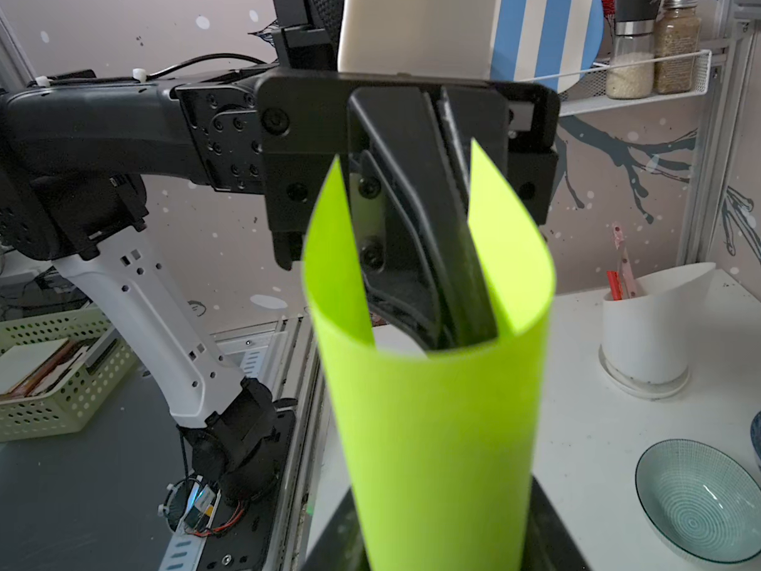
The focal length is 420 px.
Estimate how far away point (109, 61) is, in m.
0.590
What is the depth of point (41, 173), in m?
0.315
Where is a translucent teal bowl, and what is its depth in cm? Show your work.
Location: (704, 503)
Edges: (657, 531), (746, 472)
Size in the image = sqrt((746 - 657)**2 + (531 - 472)**2) = 107 px
Real size ~ 10.5 cm
Distance = focal length * real size / size in the image = 420 * 10.5 / 107 = 41.2 cm
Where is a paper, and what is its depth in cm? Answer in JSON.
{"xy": [19, 359], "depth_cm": 76.0}
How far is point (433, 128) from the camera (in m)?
0.114
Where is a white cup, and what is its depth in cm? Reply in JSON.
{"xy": [649, 325], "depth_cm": 50.9}
